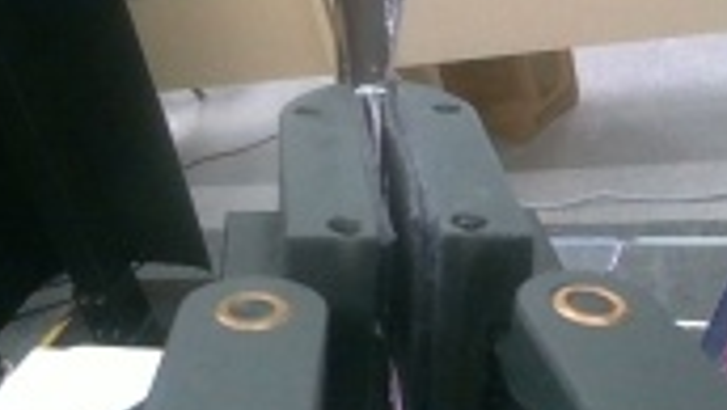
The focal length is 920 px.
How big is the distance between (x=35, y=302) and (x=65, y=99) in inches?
18.24

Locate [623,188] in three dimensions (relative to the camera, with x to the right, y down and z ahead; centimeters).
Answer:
(49.4, -3.7, 181.9)

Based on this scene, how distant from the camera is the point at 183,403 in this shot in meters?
0.06

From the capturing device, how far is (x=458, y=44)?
1.69 metres

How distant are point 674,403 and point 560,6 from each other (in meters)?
1.60

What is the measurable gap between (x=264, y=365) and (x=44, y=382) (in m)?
0.59

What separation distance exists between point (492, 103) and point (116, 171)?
0.87 m

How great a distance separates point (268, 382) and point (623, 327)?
27 mm

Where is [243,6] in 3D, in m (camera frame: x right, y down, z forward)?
(-0.238, -0.391, 1.773)

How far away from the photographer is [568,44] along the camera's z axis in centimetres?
162.7

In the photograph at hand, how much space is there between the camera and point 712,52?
2.19 meters

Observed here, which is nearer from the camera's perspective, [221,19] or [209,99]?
[221,19]

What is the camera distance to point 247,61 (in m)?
1.85

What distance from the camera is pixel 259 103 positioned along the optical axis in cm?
259.9

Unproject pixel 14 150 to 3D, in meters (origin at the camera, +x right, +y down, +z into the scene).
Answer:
(-0.612, -0.095, 1.568)

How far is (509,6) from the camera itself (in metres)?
1.61

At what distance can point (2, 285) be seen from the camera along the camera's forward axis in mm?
1694

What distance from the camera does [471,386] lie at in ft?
0.28

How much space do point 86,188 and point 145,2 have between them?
0.44 m
